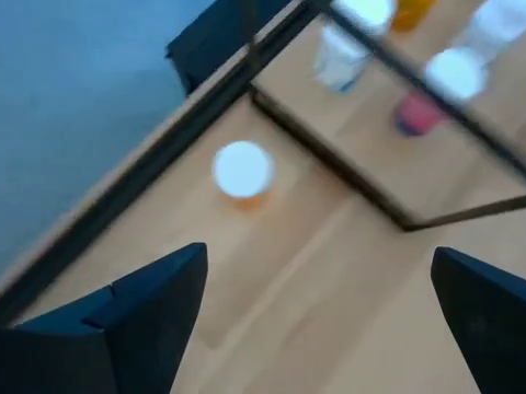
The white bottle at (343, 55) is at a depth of twenty-six centimetres.
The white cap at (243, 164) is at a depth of twenty-eight centimetres.
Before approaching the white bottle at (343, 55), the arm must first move three centimetres to the right and seven centimetres up.
